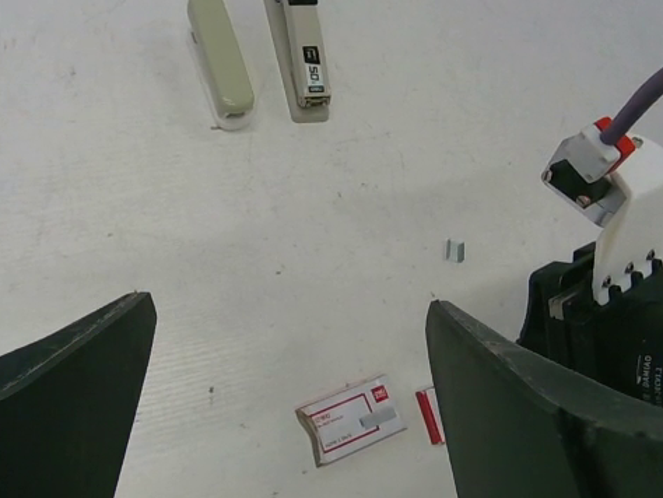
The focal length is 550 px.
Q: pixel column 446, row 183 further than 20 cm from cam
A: yes
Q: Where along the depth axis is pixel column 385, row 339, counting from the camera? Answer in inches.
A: The camera is 16 in from pixel column 385, row 339.
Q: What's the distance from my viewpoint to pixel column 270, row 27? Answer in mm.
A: 493 mm, roughly.
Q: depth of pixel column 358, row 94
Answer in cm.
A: Somewhere near 49 cm.
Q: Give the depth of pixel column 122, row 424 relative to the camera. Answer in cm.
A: 13 cm or so.
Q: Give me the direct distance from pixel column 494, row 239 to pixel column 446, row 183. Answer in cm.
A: Estimated: 6 cm.
